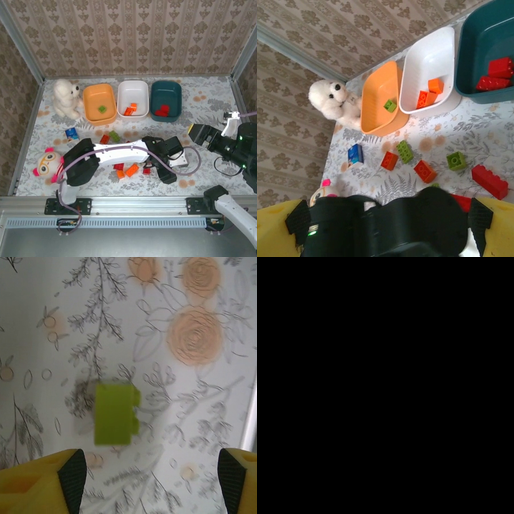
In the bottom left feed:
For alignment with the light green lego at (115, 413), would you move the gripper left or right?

left

